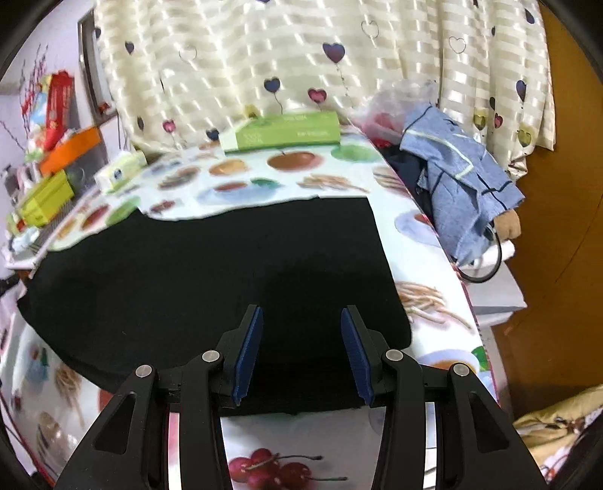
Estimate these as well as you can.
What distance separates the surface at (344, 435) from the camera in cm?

9.9

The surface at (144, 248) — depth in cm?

21.7

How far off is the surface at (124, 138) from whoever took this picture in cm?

55.7

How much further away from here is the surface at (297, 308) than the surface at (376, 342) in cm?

6.9

